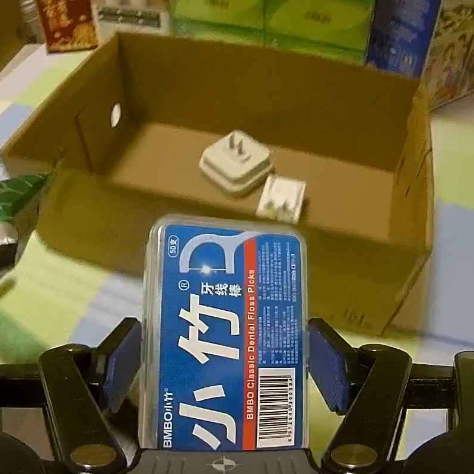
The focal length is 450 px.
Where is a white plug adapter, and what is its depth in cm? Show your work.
Pixel: (238, 165)
Edge pixels: (218, 187), (254, 139)
Size in pixels = sqrt((254 - 218)**2 + (187 - 139)**2) = 60 px
Physical size ~ 6.5 cm
Depth = focal length * physical size / size in pixels = 450 * 6.5 / 60 = 48.8 cm
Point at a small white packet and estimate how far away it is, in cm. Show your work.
Pixel: (284, 200)
Edge pixels: (260, 194), (303, 204)
Size in pixels = sqrt((303 - 260)**2 + (204 - 194)**2) = 44 px
Physical size ~ 4.2 cm
Depth = focal length * physical size / size in pixels = 450 * 4.2 / 44 = 43.0 cm
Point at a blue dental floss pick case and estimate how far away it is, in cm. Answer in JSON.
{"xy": [225, 333], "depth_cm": 12.2}
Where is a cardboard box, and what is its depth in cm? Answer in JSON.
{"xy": [225, 191], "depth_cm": 45.6}
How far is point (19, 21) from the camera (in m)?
1.310
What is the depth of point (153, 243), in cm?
12.9
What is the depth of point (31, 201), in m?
0.167
